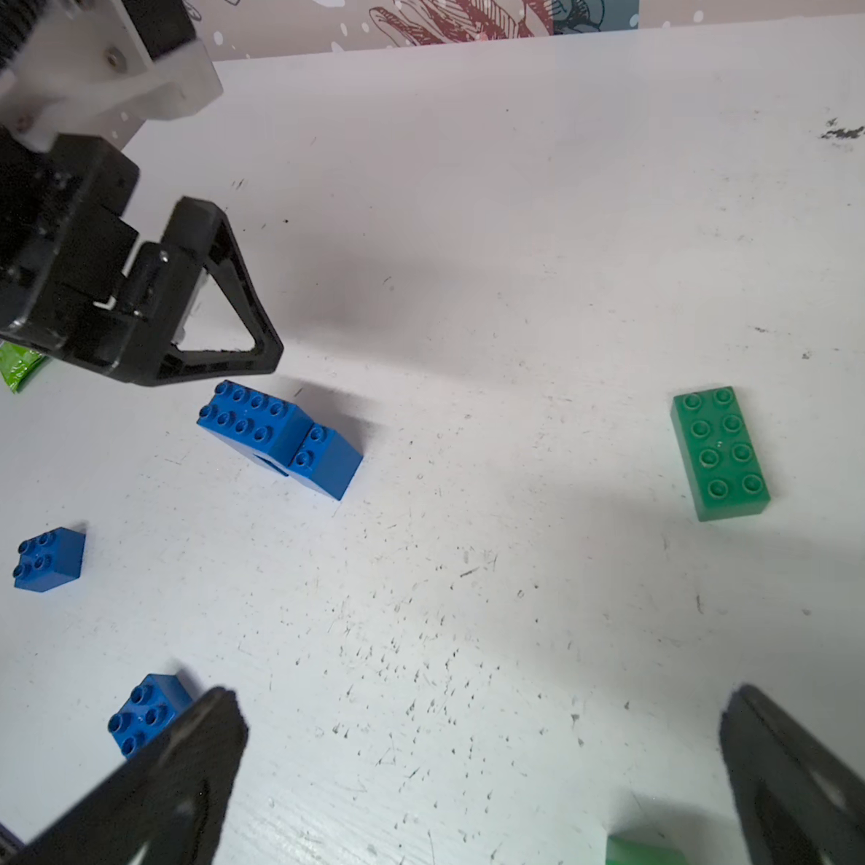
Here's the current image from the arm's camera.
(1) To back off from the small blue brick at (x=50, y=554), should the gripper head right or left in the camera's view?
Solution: Right.
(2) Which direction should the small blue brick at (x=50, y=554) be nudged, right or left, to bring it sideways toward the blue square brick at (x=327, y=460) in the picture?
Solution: Right.
